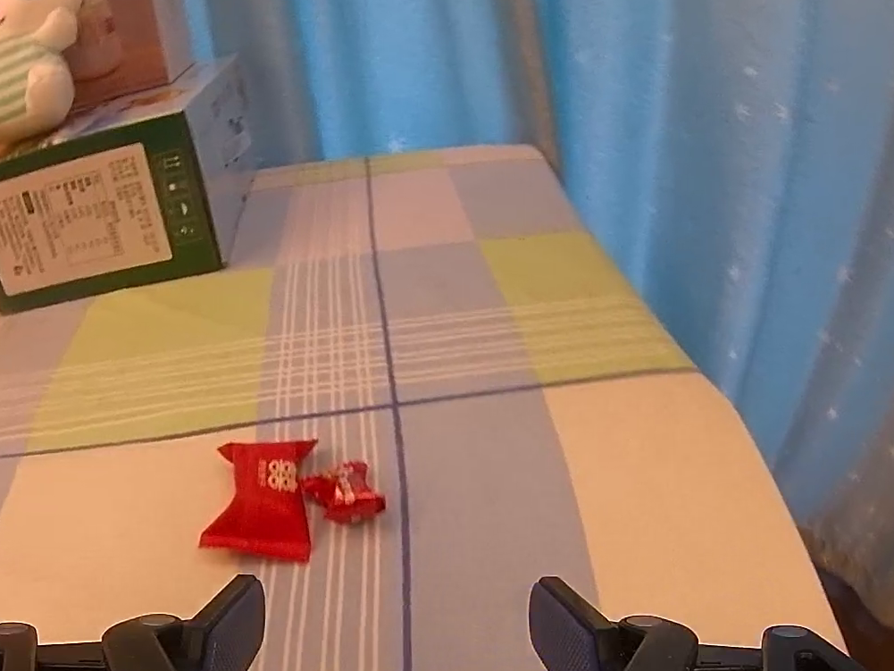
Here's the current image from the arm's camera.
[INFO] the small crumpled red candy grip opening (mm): 26
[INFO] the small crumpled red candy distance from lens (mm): 280
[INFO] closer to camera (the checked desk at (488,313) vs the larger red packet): larger red packet
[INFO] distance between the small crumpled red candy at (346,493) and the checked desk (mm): 169
